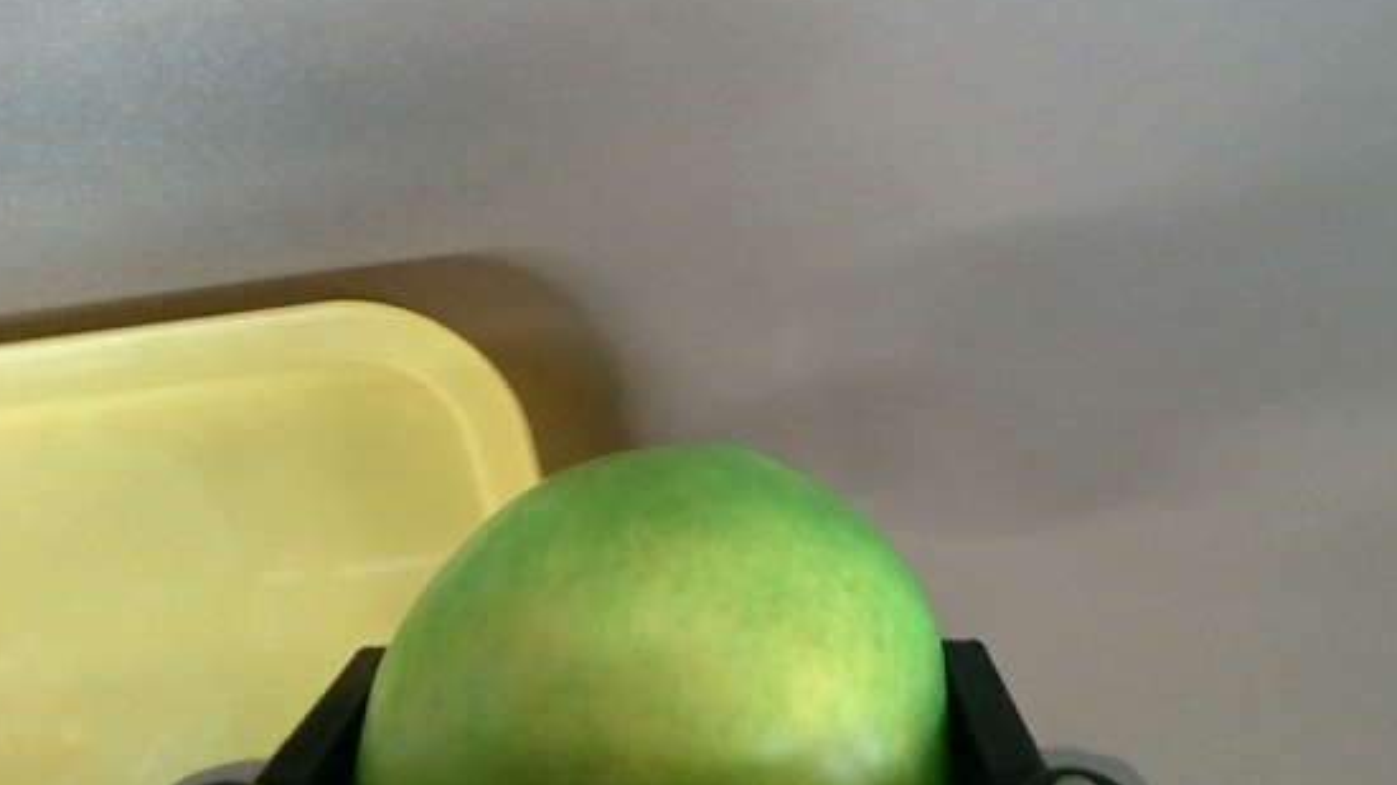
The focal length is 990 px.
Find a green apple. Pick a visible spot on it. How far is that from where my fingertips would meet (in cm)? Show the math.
Where the fingertips would meet: pixel (672, 669), depth ≈ 16.4 cm
Green apple: pixel (661, 694), depth ≈ 10.9 cm
Forward = object depth − fingertip depth = 10.9 − 16.4 = -5.5 cm
Right of the fingertips ≈ 0.2 cm
Down from the fingertips ≈ -1.7 cm
Distance = √(forward² + right² + down²) = √((-5.5)² + 0.2² + (-1.7)²) = 5.8 cm
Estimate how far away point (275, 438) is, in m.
0.25
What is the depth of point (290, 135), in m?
0.22
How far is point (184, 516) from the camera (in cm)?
25.7
